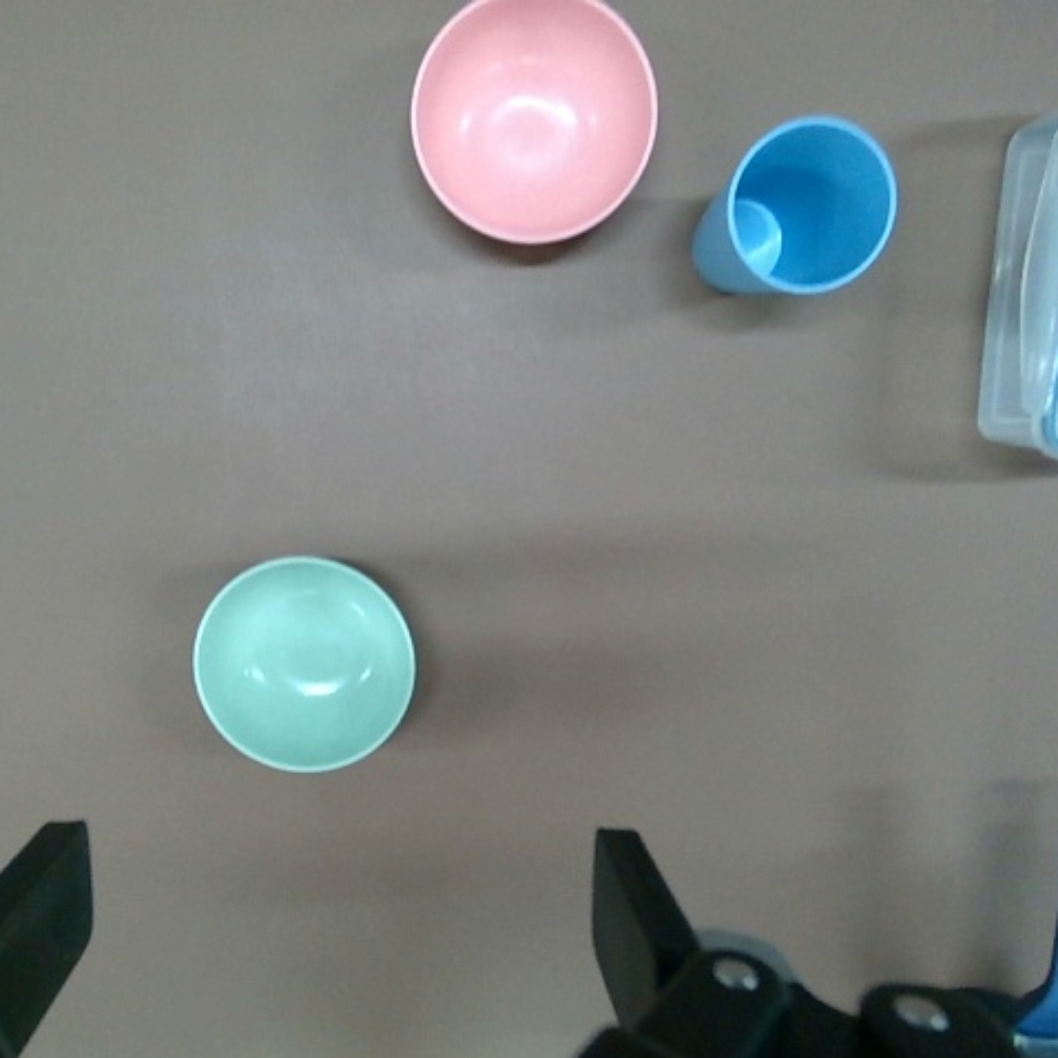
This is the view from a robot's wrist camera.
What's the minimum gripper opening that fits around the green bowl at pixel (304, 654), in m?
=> around 0.136 m
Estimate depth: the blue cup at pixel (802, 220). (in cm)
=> around 49.6 cm
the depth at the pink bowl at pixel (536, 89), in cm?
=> around 50.2 cm
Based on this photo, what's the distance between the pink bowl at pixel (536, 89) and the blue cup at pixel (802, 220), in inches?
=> around 6.8 in
